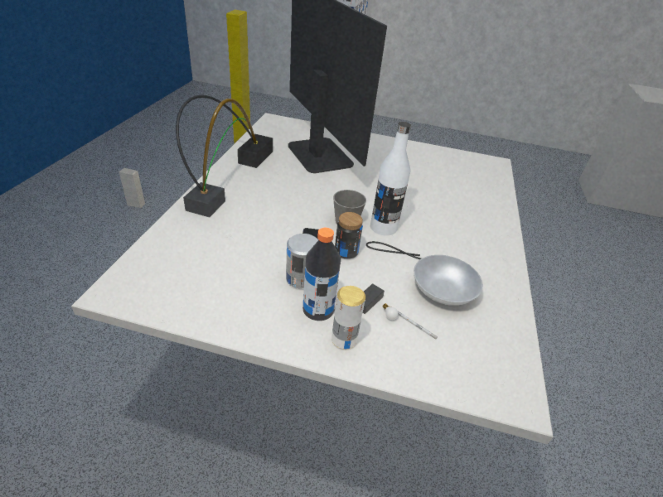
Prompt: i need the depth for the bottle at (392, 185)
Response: 3.5 feet

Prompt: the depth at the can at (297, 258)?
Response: 3.1 feet

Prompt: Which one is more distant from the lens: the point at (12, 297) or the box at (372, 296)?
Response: the point at (12, 297)

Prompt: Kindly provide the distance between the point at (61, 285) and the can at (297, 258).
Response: 5.7 feet

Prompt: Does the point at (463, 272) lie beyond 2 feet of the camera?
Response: yes

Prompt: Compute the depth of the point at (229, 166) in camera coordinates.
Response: 4.6 feet

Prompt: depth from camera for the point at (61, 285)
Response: 6.9 feet

